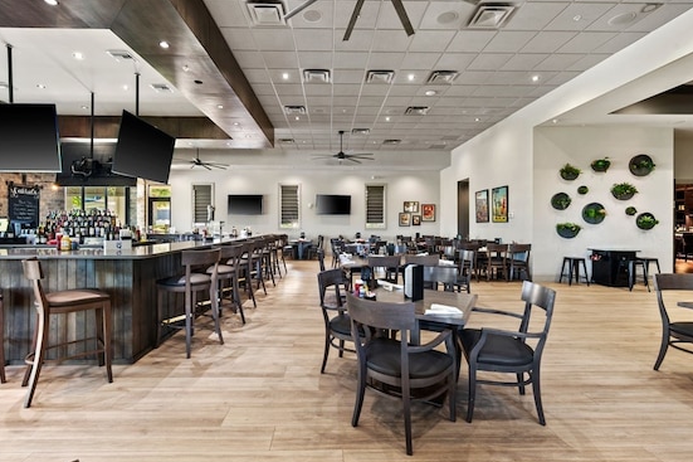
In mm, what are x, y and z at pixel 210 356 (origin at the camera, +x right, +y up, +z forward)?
(-1384, -1272, 3402)

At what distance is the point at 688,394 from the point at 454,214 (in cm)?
955

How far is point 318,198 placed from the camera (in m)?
13.1

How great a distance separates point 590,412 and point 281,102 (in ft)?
22.8

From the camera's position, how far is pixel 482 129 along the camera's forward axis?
956 centimetres

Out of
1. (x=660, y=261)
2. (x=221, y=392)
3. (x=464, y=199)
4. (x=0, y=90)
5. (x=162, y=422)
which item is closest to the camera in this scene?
(x=162, y=422)

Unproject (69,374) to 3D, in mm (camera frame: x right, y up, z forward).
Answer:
(-2463, -1271, 2932)

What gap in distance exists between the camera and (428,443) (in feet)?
7.05

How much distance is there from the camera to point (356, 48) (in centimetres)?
501

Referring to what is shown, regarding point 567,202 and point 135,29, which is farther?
point 567,202

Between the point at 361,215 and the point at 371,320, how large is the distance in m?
11.5

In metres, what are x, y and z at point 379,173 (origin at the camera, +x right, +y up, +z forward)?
(1.27, 2.31, 13.41)

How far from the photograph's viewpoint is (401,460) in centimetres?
200

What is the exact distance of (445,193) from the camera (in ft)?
42.6

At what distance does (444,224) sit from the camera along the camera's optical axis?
42.8 ft

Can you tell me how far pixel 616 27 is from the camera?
4689 millimetres

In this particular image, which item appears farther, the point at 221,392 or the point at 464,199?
the point at 464,199

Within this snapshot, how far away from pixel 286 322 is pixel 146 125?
12.5 feet

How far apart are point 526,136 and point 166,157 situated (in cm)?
765

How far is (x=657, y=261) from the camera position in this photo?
7519 mm

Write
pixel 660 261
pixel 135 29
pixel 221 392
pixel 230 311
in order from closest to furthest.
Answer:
pixel 221 392, pixel 135 29, pixel 230 311, pixel 660 261

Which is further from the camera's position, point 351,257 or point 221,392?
point 351,257

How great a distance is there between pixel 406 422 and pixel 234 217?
12249 millimetres
